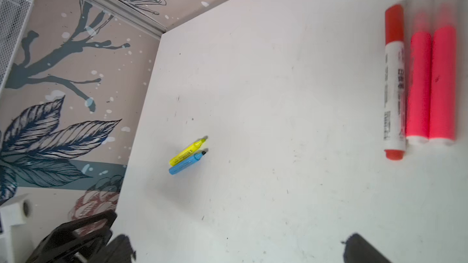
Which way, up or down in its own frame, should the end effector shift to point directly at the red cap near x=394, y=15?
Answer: up
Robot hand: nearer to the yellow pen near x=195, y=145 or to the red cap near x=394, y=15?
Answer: the red cap
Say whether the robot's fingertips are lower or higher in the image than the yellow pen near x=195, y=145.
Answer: lower
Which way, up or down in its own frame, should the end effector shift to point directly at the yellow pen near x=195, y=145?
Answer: down
